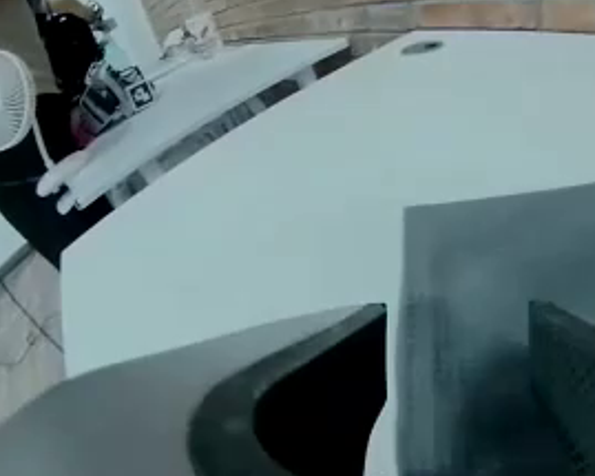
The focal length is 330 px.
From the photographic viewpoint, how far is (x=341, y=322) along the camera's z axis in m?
0.11

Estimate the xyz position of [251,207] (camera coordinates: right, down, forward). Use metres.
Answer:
(-0.038, -0.025, 0.295)

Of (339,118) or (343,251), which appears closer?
(343,251)

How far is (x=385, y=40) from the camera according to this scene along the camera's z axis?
570 millimetres

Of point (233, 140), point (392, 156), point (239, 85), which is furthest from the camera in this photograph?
point (239, 85)

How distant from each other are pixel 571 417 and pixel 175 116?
0.73 metres

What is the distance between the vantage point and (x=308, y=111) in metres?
0.39

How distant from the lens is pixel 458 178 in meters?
0.20

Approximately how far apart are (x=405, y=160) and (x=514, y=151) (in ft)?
0.28

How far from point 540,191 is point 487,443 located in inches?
5.52

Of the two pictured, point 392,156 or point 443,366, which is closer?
point 443,366

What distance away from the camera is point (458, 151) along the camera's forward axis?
0.22m

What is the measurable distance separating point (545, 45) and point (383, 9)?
0.35m

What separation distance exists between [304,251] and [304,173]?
90mm

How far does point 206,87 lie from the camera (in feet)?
2.50

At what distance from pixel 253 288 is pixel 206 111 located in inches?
18.72

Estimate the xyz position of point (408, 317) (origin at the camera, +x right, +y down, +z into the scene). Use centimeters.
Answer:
(5.0, 4.0, 16.0)

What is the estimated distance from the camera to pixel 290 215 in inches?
10.29

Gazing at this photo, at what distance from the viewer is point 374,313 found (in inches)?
4.48

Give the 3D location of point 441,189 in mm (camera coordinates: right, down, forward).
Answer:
(91, -30, 204)

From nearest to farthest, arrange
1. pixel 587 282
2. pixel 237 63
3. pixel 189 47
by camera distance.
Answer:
pixel 587 282 < pixel 237 63 < pixel 189 47

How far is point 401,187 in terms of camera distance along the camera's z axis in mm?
225

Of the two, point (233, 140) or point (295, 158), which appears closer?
point (295, 158)
